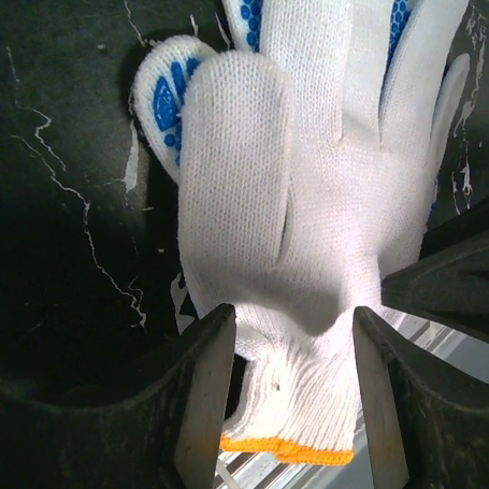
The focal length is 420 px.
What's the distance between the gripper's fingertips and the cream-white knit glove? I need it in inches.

Roughly 2.2 inches.

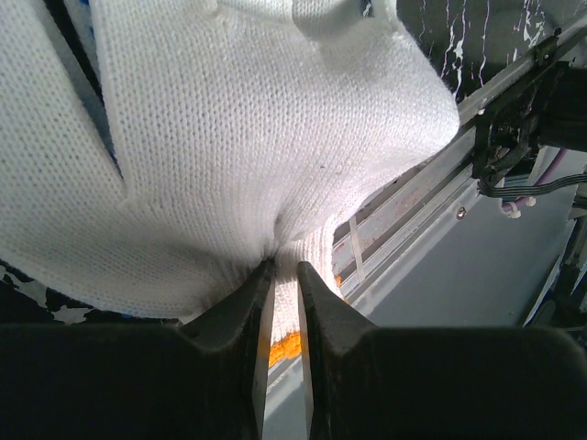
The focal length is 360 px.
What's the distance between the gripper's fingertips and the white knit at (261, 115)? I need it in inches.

Roughly 3.1 inches.

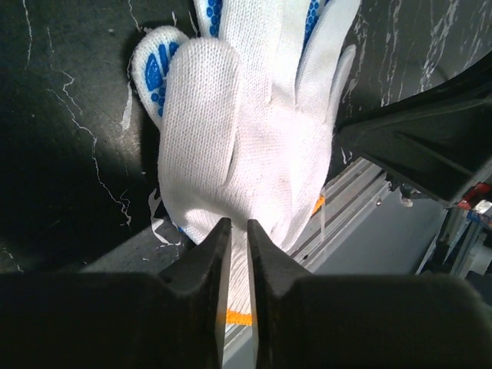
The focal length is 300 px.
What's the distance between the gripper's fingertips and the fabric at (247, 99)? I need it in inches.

Roughly 2.4 inches.

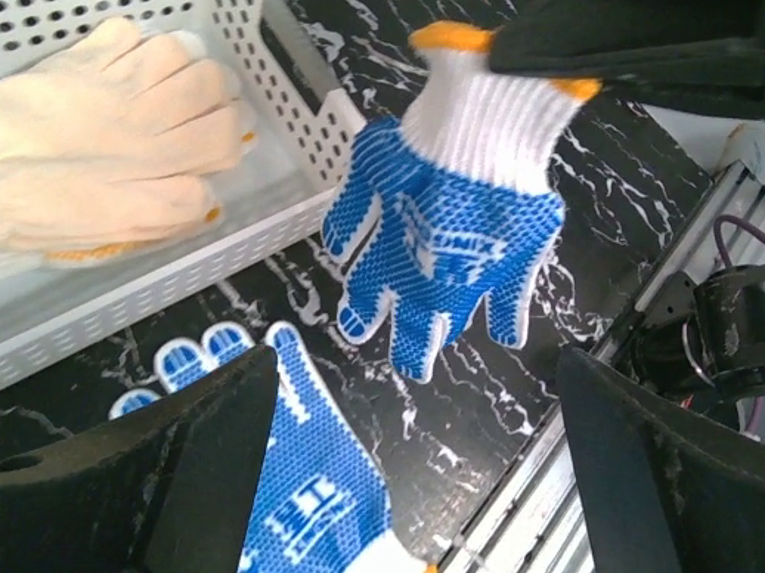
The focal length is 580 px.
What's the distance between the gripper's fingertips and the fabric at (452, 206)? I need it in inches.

Roughly 3.2 inches.

